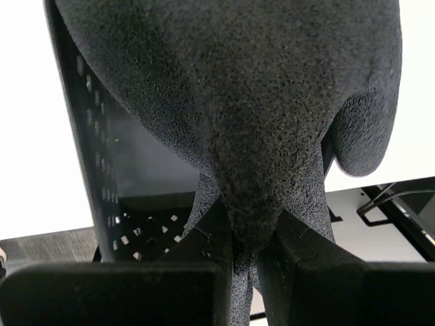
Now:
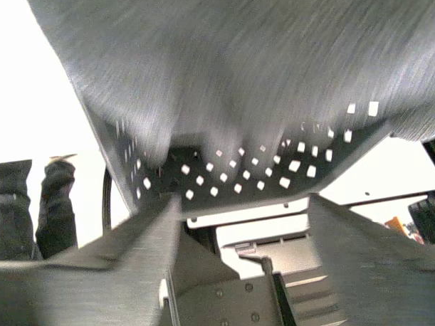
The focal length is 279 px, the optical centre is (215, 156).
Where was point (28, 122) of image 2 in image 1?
[41, 195]
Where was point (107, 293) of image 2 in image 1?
on the gripper
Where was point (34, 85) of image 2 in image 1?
[54, 162]
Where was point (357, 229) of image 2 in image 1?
on the gripper
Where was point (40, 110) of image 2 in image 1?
[54, 185]
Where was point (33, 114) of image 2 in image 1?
[47, 189]
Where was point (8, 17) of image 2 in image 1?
[50, 113]
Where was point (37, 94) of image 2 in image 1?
[54, 170]
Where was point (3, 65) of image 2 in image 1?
[36, 147]
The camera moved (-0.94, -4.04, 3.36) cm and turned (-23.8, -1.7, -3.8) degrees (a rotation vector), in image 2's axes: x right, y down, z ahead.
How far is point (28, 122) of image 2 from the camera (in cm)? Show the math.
Same point in image 1: (41, 195)
Lens distortion: small
With the camera's turn undone = (41, 195) rotated by (23.8, 1.7, 3.8) degrees = (48, 65)
Disparity in y = 65 - 122 = -57 px
Pixels from centre = 65 - 156 = -91 px
Depth = (focal length * move down - pixels from centre * move ahead) / disparity = (279 * (-4.04) - (-91) * 3.36) / (-57) = (-1127.16 - (-305.76)) / (-57) = -821.4 / (-57) = 14.4 cm
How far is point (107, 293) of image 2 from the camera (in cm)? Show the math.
Same point in image 1: it moves with the camera, so can't triangulate
Depth by eye: about 5.3 cm
